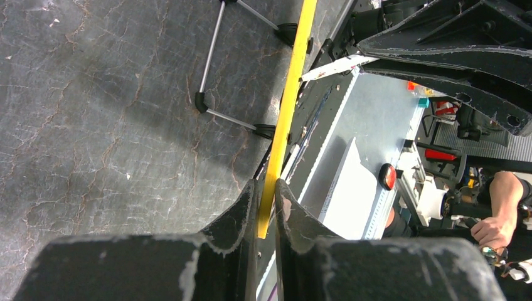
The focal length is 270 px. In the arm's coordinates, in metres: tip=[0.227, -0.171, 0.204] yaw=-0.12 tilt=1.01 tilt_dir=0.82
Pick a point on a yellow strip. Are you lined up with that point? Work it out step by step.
Yellow strip: at (276, 157)
Spot straight below the gripper: (141, 151)
Error right in the image ≈ -0.002 m
Error up in the image ≈ 0.017 m (as if seen from straight overhead; perspective puts the point's pixel below the landing spot)
Image right, in the arm's axes = (cos(yaw), sin(yaw)) = (cos(-0.12), sin(-0.12)) = (0.993, -0.120)
Image up, in the arm's axes = (-sin(yaw), cos(yaw)) = (0.120, 0.993)
Move = error right × image right + error up × image up = -0.002 × (0.993, -0.120) + 0.017 × (0.120, 0.993) = (0.000, 0.017) m
New position = tip + move = (0.227, -0.171) + (0.000, 0.017) = (0.227, -0.154) m
Distance to move = √(0.000² + 0.017²) = 0.017 m
Lined up (within 0.02 m)? 0.017 < 0.02, so yes
